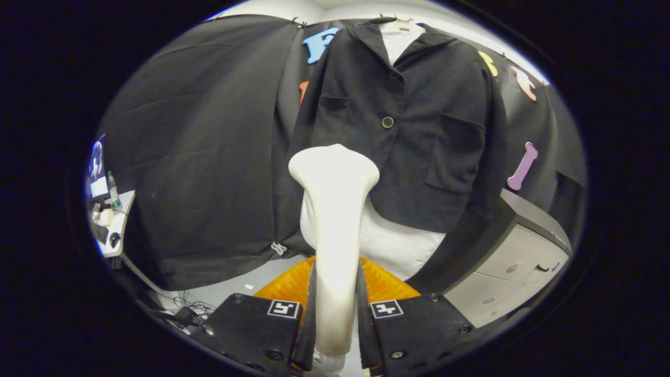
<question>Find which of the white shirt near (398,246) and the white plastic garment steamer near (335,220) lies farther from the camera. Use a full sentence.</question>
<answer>Between the white shirt near (398,246) and the white plastic garment steamer near (335,220), the greater distance from the camera belongs to the white shirt.</answer>
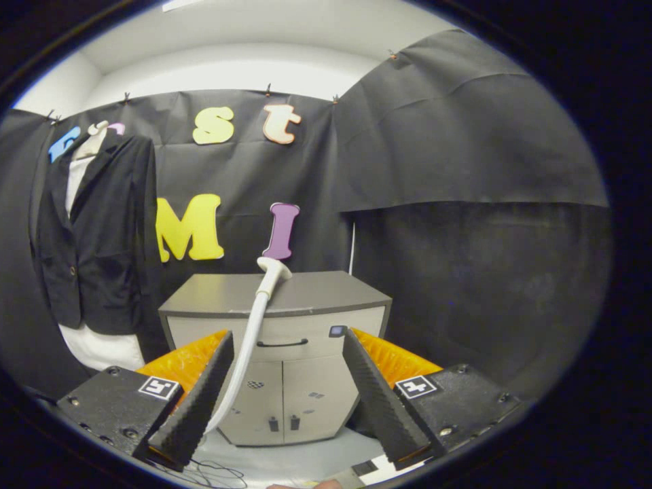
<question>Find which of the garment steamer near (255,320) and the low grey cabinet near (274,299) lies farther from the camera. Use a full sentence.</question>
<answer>Between the garment steamer near (255,320) and the low grey cabinet near (274,299), the greater distance from the camera belongs to the low grey cabinet.</answer>
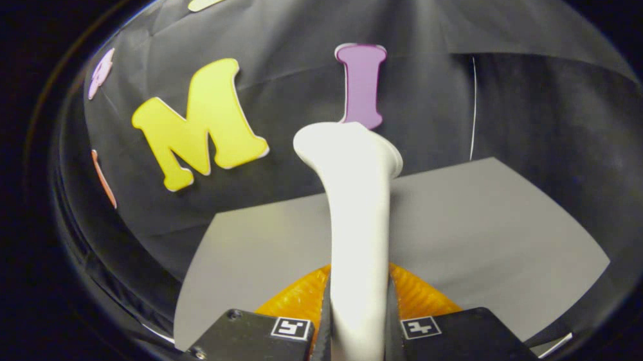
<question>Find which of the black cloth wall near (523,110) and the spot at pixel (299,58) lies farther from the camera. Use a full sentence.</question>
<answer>Between the black cloth wall near (523,110) and the spot at pixel (299,58), the greater distance from the camera belongs to the spot at pixel (299,58).</answer>
